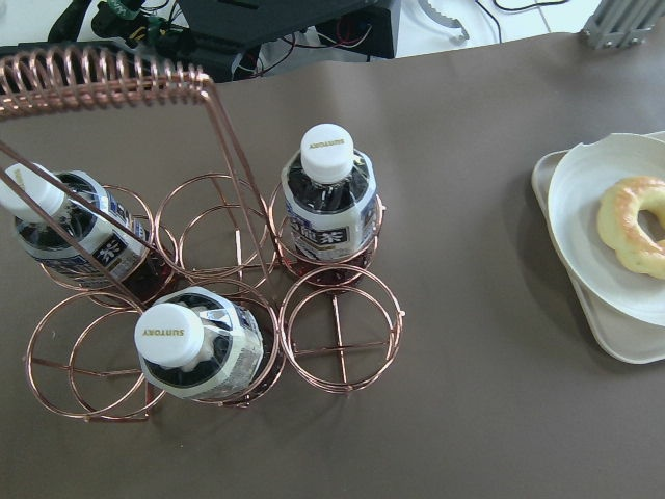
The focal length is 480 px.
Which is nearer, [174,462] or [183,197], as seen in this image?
[174,462]

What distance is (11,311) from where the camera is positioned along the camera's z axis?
0.47 metres

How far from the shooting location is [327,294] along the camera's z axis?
0.47 m

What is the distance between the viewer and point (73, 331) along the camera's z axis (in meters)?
0.46

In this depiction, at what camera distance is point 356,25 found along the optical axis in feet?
2.11

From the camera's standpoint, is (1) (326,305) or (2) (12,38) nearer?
(1) (326,305)

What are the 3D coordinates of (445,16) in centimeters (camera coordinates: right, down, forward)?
(16.5, -34.8, 71.2)

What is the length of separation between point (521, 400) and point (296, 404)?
20.1 centimetres

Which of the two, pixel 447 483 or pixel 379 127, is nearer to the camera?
pixel 447 483

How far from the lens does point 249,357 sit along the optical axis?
302mm

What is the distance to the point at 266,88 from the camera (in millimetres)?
553

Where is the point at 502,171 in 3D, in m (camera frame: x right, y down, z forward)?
(0.180, -0.086, 0.514)

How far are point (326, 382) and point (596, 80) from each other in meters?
0.46

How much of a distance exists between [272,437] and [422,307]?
0.593 ft

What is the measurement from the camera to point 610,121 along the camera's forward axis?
0.54 m

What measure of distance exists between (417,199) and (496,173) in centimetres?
9.1

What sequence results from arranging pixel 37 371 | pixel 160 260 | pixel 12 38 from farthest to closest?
pixel 12 38
pixel 37 371
pixel 160 260

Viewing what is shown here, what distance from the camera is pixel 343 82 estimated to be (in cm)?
55.5

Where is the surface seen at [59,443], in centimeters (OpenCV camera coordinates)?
(-24.0, 16.8, 42.2)

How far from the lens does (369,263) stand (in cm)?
47.2

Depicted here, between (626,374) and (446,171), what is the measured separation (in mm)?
258

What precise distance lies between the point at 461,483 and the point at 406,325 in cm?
14.1

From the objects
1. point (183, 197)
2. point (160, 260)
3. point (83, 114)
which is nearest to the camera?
point (160, 260)
